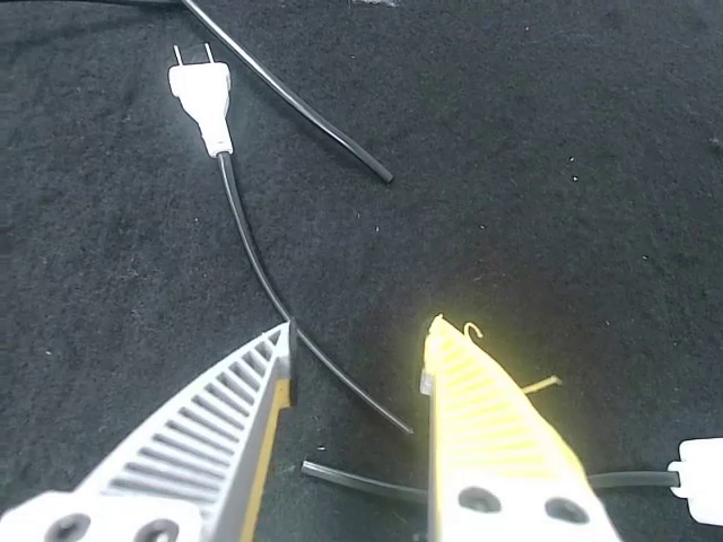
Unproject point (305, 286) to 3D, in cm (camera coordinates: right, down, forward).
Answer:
(-1.6, 0.8, 18.8)

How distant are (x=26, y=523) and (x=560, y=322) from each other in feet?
0.59

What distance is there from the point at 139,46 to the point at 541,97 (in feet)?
0.59

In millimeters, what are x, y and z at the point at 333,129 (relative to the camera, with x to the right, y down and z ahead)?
(-6, -55, 210)

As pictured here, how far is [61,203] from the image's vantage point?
185mm

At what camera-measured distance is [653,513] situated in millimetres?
175

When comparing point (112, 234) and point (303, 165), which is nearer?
point (112, 234)

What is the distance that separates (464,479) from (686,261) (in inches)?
7.47

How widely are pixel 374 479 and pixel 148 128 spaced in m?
0.15

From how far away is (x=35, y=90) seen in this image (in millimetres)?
201

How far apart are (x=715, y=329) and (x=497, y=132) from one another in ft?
0.39

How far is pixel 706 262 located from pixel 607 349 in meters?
0.07

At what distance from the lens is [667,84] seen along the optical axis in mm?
261

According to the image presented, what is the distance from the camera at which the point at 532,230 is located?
21.3 centimetres

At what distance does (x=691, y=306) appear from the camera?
211mm

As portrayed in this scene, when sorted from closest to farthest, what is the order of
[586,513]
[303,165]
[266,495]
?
1. [586,513]
2. [266,495]
3. [303,165]

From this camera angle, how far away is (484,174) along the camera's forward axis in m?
0.22

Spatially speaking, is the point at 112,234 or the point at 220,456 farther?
the point at 112,234

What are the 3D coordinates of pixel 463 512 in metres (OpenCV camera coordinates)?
(0.017, 0.036, 0.076)

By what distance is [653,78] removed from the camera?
0.855 feet

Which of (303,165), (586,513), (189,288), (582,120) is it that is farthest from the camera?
(582,120)

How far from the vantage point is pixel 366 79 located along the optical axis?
23.1 centimetres

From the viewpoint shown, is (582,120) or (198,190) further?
(582,120)
